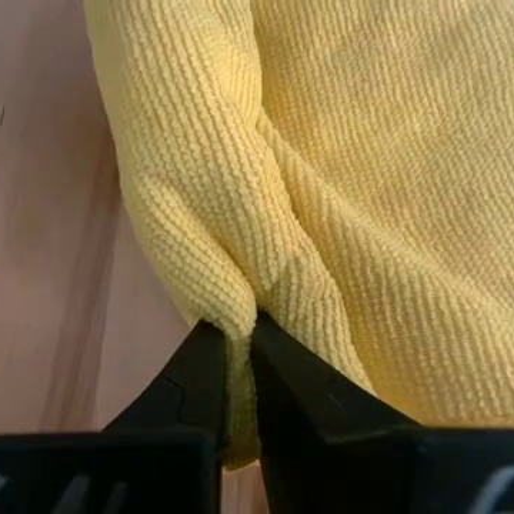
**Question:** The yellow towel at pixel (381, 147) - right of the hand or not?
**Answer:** yes

